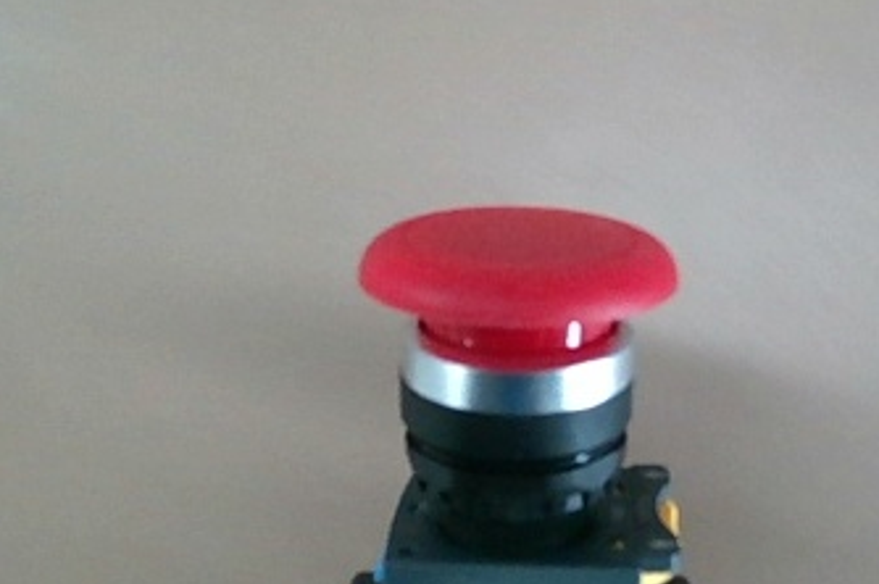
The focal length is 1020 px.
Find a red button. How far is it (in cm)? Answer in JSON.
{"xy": [509, 288], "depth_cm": 12.0}
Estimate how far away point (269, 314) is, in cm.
41.8
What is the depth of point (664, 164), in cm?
40.6
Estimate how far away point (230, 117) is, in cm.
41.8
